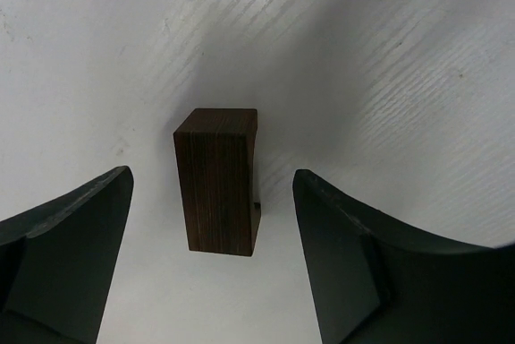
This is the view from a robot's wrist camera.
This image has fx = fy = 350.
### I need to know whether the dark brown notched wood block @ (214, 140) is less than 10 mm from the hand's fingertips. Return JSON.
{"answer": false}

